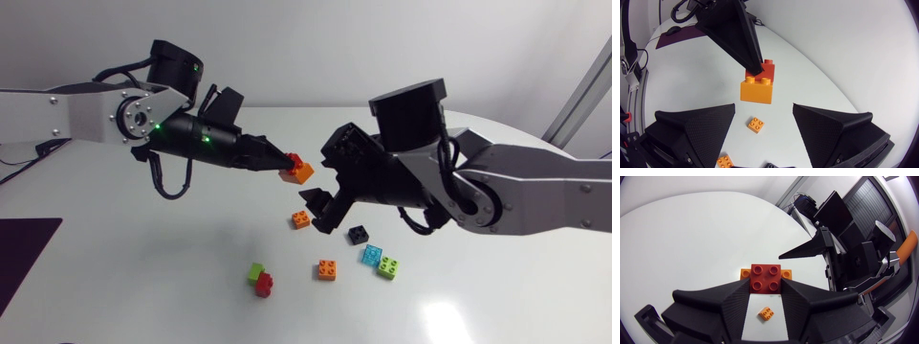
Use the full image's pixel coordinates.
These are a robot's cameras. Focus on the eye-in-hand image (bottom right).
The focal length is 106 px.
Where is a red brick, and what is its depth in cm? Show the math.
Position in the image: (765, 278)
Edges: (765, 264), (765, 293)
Span in pixels = 293 - 264 = 29 px
True span ≈ 3.1 cm
Distance from the camera = focal length · true span / span in pixels = 106 · 3.1 / 29 = 11.3 cm
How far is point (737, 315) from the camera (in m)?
0.061
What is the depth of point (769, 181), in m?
0.850
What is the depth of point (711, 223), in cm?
37.5
